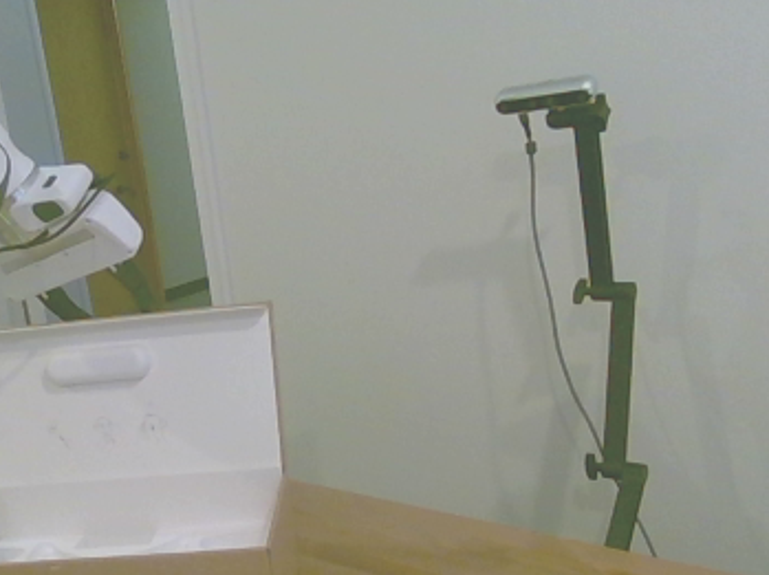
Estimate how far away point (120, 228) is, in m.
0.902
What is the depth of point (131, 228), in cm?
91.6
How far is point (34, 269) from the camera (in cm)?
96.9
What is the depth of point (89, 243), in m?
0.922
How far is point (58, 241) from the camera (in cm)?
93.3
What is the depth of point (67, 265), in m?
0.953
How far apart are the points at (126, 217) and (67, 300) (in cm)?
15.2
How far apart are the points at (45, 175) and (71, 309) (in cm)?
17.0
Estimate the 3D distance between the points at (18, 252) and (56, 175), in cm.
10.4
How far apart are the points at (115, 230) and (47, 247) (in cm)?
9.5
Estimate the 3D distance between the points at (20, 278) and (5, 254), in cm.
3.5
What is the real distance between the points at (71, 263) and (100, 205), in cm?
8.7
